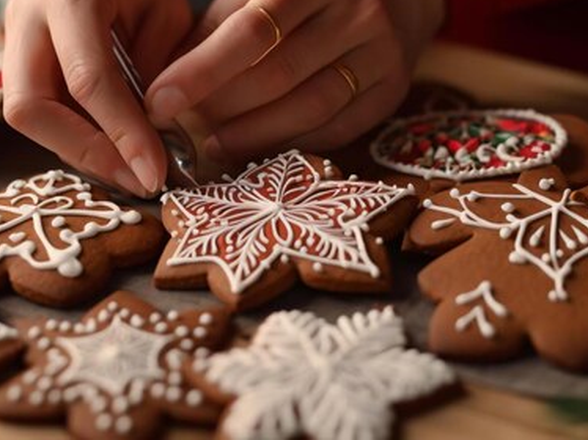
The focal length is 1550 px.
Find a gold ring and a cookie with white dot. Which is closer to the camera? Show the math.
Gold ring: at (274, 30), depth ≈ 55.9 cm
Cookie with white dot: at (544, 271), depth ≈ 49.6 cm
Compare the depths: 49.6 < 55.9
Closer: cookie with white dot
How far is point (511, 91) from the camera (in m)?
0.637
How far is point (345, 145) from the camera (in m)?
0.587
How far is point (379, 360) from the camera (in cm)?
46.8
